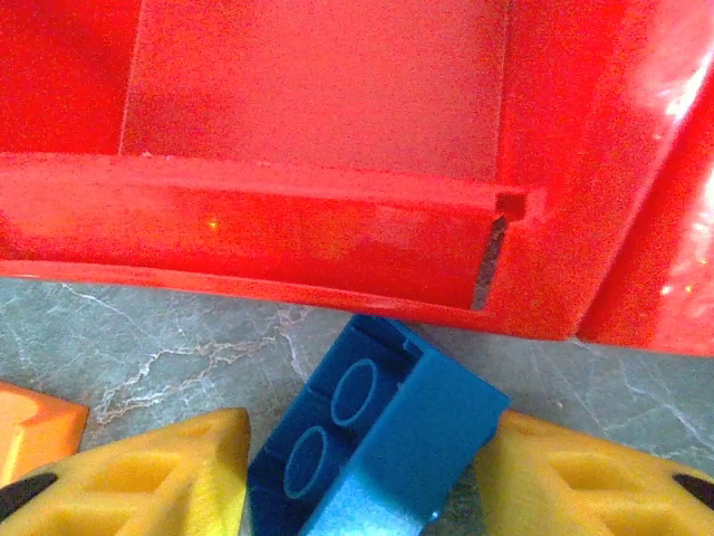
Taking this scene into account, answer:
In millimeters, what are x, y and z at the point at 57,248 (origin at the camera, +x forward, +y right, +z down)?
(79, -55, -3)

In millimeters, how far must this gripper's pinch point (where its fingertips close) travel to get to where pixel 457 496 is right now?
27

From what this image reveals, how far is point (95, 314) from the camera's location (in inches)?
4.50

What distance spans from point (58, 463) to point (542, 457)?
76mm

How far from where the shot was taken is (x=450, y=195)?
60 millimetres

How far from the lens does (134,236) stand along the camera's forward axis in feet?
0.24

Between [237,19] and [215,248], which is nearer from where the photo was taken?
[215,248]

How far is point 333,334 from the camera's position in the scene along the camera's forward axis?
10.5 cm

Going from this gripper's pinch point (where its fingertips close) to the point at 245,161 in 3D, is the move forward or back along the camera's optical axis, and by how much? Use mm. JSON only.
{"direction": "forward", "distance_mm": 17}

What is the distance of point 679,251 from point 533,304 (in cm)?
1.9

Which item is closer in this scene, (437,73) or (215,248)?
(215,248)

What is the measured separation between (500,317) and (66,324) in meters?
0.11

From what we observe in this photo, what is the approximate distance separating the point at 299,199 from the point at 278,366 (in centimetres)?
5.5

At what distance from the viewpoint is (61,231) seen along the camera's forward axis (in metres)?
0.08

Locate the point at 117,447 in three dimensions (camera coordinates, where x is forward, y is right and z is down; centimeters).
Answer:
(7.2, -4.1, 3.0)

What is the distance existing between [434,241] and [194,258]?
1.63 inches

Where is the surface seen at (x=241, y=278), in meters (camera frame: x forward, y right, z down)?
(0.076, -0.021, 0.002)

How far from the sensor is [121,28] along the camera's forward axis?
112 mm

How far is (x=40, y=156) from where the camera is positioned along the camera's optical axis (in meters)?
0.07

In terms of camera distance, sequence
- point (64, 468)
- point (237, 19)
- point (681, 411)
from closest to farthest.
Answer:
1. point (64, 468)
2. point (681, 411)
3. point (237, 19)

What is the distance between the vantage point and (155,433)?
3.02 inches

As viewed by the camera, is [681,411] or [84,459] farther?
[681,411]

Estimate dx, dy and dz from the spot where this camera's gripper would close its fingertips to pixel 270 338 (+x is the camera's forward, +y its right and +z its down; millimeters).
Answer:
(14, -23, -17)

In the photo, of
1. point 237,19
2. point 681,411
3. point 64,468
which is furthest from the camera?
point 237,19

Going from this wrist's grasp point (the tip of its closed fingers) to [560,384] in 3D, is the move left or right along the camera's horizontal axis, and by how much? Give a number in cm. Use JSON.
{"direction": "right", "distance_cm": 4.4}

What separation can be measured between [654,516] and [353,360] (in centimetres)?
5.8

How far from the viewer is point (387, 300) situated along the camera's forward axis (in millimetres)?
72
